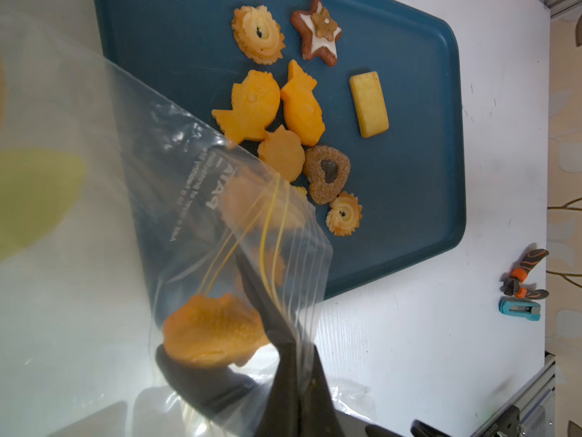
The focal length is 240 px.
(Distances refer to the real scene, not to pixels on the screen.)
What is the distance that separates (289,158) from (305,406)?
0.516ft

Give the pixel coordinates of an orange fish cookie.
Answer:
[212, 332]

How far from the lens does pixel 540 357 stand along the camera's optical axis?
495 millimetres

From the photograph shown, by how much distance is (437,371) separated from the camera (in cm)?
32.9

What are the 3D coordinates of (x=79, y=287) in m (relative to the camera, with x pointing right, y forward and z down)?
(-0.130, 0.156, 0.040)

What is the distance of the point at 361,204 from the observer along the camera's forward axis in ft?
0.816

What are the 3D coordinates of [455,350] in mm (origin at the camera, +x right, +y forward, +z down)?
(243, 349, 182)

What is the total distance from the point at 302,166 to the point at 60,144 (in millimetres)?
157

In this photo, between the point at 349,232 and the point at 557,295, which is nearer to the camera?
the point at 349,232

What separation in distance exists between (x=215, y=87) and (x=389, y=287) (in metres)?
0.257

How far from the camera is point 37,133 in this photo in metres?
0.144

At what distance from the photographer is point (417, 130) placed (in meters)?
0.285

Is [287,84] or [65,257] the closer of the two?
[65,257]

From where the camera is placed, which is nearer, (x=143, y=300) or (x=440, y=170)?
(x=143, y=300)

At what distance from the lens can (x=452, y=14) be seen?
1.037ft

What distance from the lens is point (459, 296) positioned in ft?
1.140

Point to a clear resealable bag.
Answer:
[186, 158]

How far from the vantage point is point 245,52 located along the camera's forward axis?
7.37 inches

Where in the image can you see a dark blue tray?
[405, 158]

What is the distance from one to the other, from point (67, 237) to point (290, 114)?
166mm
